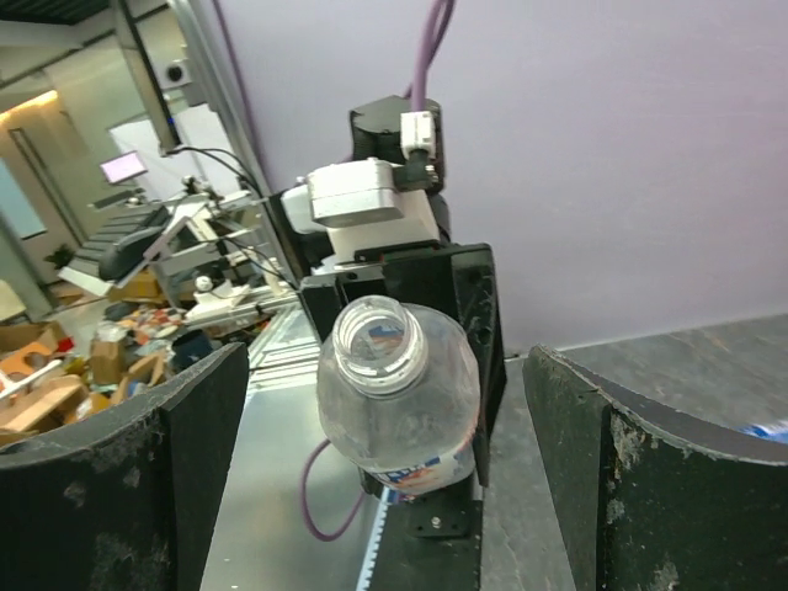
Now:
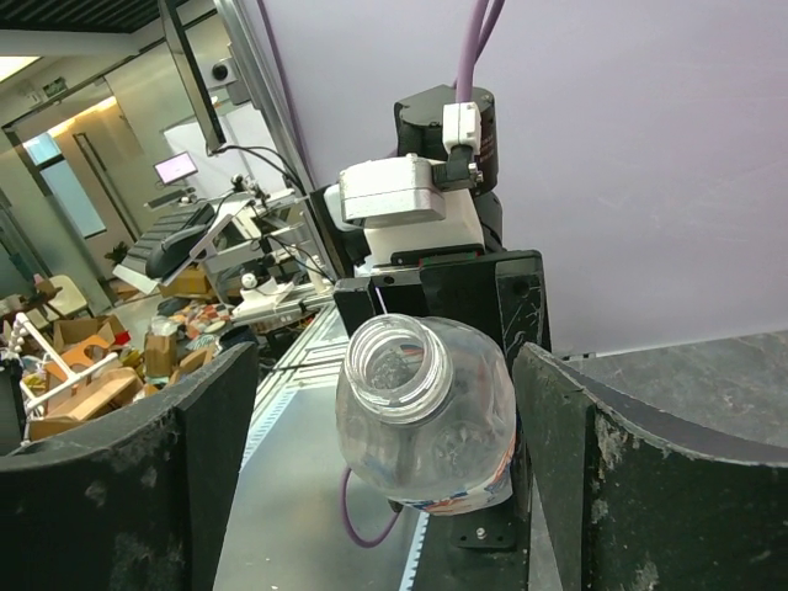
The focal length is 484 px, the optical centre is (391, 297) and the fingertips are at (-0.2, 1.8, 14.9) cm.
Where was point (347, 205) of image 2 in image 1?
[316, 204]
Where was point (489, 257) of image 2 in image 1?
[445, 251]
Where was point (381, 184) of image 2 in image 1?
[347, 184]
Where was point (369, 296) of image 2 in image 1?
[336, 290]
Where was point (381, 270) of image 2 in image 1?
[343, 267]
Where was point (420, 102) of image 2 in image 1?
[373, 111]
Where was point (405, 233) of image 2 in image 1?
[367, 231]
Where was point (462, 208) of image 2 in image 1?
[419, 207]
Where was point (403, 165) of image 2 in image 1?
[366, 167]
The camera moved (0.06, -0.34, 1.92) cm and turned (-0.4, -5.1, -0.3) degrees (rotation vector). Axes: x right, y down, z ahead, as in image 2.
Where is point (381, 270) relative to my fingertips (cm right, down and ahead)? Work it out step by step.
Match in image 1: (343, 267)
Lens distortion: small
With the camera's turn undone = (343, 267) rotated by (0.4, 5.1, 0.3) degrees = (386, 264)
Parallax in y = 264 - 270 = -6 px, too small to triangulate
Depth ~ 26.1 cm
Right of the camera = (x - centre x) * depth / focal length = (381 - 391) * 26.1 / 484 = -0.5 cm
Down from the camera = (y - centre y) * depth / focal length = (270 - 297) * 26.1 / 484 = -1.5 cm
Offset = (right, down, depth) - fingertips = (-0.5, -1.5, 26.1) - (-0.2, 1.8, 14.9) = (-0.3, -3.3, 11.2) cm
Between the fingers? no
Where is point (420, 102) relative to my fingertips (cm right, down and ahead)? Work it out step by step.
Match in image 1: (373, 111)
Lens distortion: small
With the camera's turn undone = (373, 111) rotated by (0.4, 5.1, 0.3) degrees = (417, 107)
Parallax in y = 107 - 102 = 5 px, too small to triangulate
Depth ~ 28.7 cm
Right of the camera = (x - centre x) * depth / focal length = (420 - 391) * 28.7 / 484 = 1.7 cm
Down from the camera = (y - centre y) * depth / focal length = (102 - 297) * 28.7 / 484 = -11.6 cm
Offset = (right, down, depth) - fingertips = (1.7, -11.6, 28.7) - (-0.2, 1.8, 14.9) = (1.9, -13.4, 13.8) cm
Between the fingers? no
